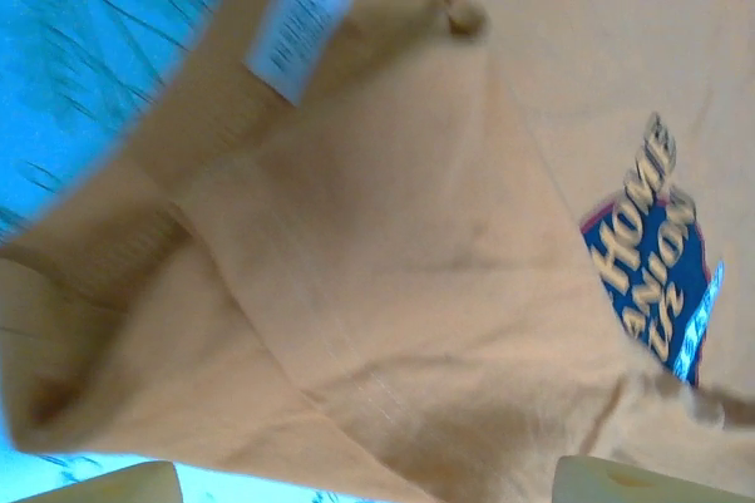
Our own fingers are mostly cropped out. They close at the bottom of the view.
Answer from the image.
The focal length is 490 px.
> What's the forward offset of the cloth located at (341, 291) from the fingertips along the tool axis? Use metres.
0.067 m
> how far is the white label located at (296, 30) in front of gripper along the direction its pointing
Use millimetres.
90 mm
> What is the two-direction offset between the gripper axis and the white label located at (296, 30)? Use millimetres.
20 mm to the left / 81 mm up
